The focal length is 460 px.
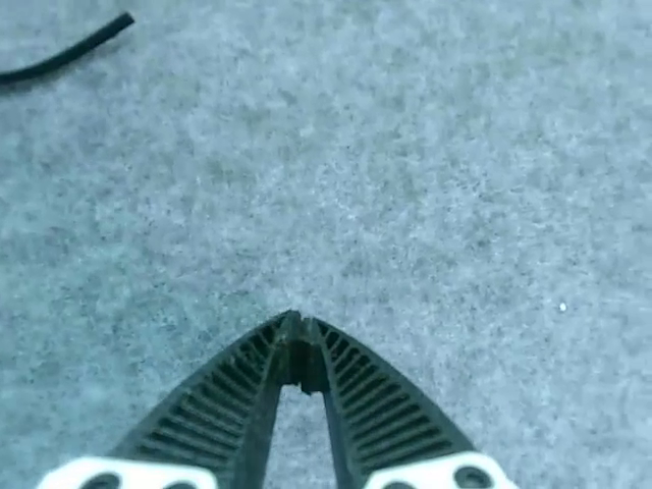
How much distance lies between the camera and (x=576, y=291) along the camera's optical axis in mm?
141

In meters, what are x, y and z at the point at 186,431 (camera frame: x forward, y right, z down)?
(0.085, -0.028, 0.034)

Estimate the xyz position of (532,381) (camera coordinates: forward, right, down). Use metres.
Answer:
(0.136, 0.057, 0.040)

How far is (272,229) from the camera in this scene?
5.62 inches

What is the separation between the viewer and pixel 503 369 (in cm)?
13.7

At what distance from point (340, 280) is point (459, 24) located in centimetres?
9.6

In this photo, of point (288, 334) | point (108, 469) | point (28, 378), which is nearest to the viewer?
point (108, 469)

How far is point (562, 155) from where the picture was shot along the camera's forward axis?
5.85 inches

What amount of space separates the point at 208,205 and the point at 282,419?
0.07 metres

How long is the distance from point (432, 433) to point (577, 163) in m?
0.10

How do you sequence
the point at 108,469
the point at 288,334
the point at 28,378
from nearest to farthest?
the point at 108,469, the point at 288,334, the point at 28,378

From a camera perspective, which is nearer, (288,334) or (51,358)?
(288,334)

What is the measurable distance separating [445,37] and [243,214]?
0.296ft

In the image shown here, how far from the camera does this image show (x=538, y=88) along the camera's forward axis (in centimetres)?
15.3

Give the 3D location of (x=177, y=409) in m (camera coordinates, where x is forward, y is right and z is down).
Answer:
(0.090, -0.031, 0.032)

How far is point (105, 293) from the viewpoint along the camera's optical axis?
13.9 centimetres

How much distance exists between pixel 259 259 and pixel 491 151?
82 mm

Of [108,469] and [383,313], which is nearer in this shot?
[108,469]

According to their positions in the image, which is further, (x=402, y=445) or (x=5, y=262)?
(x=5, y=262)

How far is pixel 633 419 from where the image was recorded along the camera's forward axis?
13.5 centimetres

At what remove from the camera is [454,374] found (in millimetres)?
136

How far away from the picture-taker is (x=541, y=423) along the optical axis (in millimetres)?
134

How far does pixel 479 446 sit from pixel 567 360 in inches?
1.45
